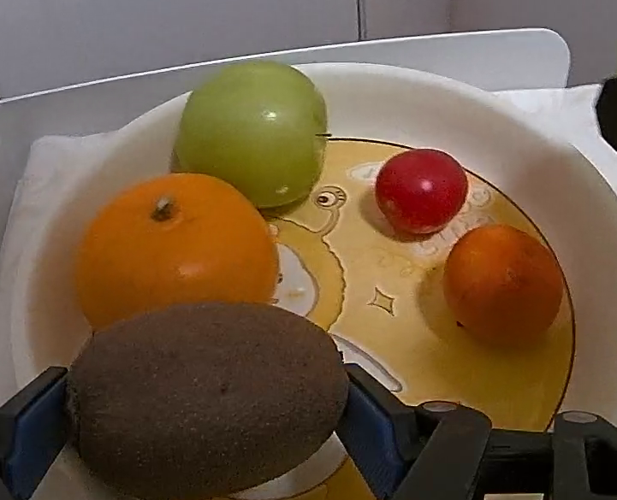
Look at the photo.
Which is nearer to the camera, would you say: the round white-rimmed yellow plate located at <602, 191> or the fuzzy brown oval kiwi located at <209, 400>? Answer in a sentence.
Between the round white-rimmed yellow plate located at <602, 191> and the fuzzy brown oval kiwi located at <209, 400>, the one closer to the camera is the fuzzy brown oval kiwi.

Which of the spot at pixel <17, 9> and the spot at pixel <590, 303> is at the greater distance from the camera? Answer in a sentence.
Of the spot at pixel <17, 9> and the spot at pixel <590, 303>, the more distant from the viewpoint is the spot at pixel <17, 9>.

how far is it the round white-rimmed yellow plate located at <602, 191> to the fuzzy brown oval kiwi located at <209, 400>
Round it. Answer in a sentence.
Measured point to point, the round white-rimmed yellow plate located at <602, 191> and the fuzzy brown oval kiwi located at <209, 400> are 16 centimeters apart.

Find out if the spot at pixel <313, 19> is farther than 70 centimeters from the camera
Yes.

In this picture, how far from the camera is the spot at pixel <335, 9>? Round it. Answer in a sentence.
The distance between the lens and the spot at pixel <335, 9> is 120 centimeters.

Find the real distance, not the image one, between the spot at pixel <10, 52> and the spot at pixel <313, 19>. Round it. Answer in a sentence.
The segment joining the spot at pixel <10, 52> and the spot at pixel <313, 19> has a length of 61 centimeters.

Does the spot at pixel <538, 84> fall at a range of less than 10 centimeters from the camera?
No.

